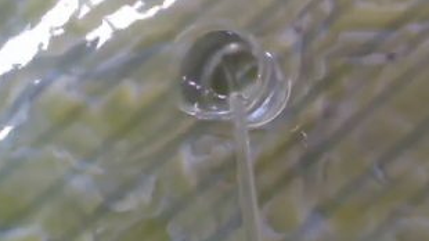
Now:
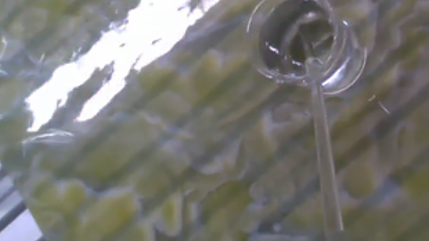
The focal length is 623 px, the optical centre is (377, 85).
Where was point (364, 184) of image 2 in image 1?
[289, 218]
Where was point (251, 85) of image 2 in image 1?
[168, 117]
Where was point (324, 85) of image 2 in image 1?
[248, 118]
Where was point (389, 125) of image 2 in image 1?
[314, 157]
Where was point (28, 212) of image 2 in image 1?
out of view
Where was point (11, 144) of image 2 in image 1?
out of view
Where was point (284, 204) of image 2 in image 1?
[204, 240]
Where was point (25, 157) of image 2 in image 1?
out of view
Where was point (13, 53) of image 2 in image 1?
out of view
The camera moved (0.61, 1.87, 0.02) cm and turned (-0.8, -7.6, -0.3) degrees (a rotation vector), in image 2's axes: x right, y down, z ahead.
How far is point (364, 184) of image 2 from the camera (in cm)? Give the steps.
Same point in image 1: (289, 218)
Lens distortion: small
With the camera's turn undone = (289, 218) rotated by (0.8, 7.6, 0.3) degrees = (372, 207)
Parallax in y = 207 - 184 = 23 px
Pixels from centre = 207 - 85 = 122 px
Depth = (focal length * move down - pixels from centre * move ahead) / parallax = (623 * 1.87 - 122 * 0.02) / 23 = (1165.01 - 2.44) / 23 = 1162.57 / 23 = 50.5 cm
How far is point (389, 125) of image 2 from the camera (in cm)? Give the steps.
Same point in image 1: (314, 157)
Lens distortion: small
With the camera's turn undone = (314, 157) rotated by (0.8, 7.6, 0.3) degrees = (397, 148)
Parallax in y = 148 - 125 = 23 px
Pixels from centre = 148 - 85 = 63 px
Depth = (focal length * move down - pixels from centre * move ahead) / parallax = (623 * 1.87 - 63 * 0.02) / 23 = (1165.01 - 1.26) / 23 = 1163.75 / 23 = 50.6 cm
